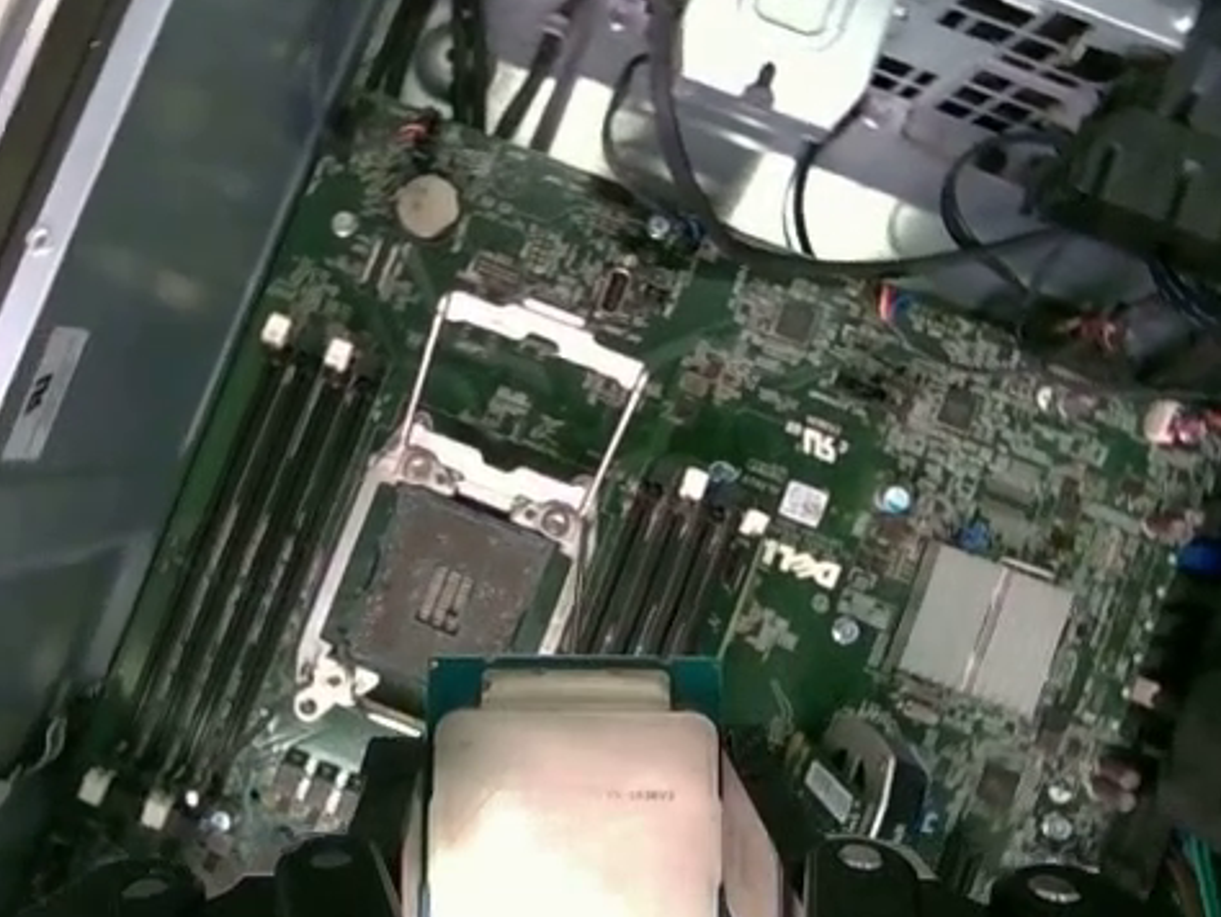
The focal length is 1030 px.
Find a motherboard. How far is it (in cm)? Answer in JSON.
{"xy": [516, 423], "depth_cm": 32.5}
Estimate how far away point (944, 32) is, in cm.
28.8
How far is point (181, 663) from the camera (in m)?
0.32
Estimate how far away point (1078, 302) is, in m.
0.33
